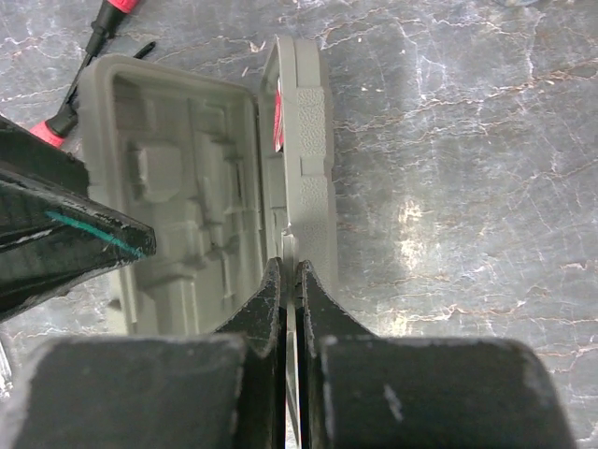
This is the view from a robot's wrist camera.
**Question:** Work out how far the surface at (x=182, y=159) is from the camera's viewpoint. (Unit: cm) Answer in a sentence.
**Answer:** Measured from the camera, the surface at (x=182, y=159) is 21.2cm away.

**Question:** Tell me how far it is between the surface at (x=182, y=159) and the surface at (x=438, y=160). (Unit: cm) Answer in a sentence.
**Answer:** The surface at (x=182, y=159) and the surface at (x=438, y=160) sit about 17.1cm from each other.

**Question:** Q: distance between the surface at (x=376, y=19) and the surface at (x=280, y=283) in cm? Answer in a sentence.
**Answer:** A string stretched from the surface at (x=376, y=19) to the surface at (x=280, y=283) would measure 21.3cm.

